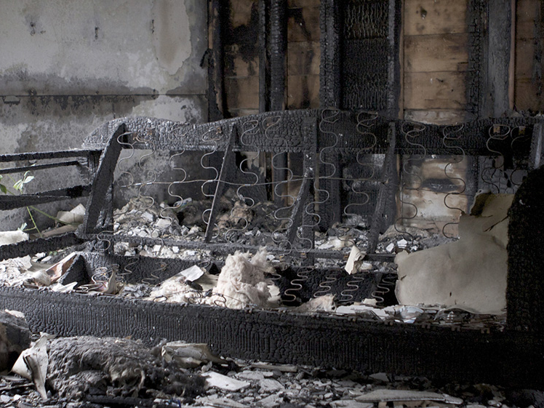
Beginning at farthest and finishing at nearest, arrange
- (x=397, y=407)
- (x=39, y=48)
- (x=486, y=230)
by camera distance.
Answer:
(x=39, y=48), (x=486, y=230), (x=397, y=407)

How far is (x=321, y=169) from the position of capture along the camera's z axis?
6.26 m

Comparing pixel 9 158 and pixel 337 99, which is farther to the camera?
pixel 337 99

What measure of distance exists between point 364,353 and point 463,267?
76cm

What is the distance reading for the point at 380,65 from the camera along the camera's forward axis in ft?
19.4

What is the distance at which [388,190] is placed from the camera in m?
3.94

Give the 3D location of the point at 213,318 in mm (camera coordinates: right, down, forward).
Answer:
(-260, 506, 2970)

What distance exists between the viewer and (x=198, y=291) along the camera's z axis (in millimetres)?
3651

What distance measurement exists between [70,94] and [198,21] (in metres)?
1.54

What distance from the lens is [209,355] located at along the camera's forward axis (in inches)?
117

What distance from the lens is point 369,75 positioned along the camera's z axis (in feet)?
19.5

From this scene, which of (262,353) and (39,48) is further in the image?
(39,48)

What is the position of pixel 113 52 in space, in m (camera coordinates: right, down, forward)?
(-1.42, -1.35, 5.95)

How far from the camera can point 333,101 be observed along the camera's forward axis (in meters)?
5.97

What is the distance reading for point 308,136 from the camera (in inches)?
149

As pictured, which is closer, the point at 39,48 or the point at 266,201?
the point at 39,48

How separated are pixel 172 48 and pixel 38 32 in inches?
53.7

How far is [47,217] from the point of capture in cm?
553

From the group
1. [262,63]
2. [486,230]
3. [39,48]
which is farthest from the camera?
[262,63]

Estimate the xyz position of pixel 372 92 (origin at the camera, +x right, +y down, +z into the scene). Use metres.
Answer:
(0.88, -0.98, 5.96)

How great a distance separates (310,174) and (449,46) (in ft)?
6.78

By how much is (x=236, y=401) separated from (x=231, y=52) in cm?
459

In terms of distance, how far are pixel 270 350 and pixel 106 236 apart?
1556mm
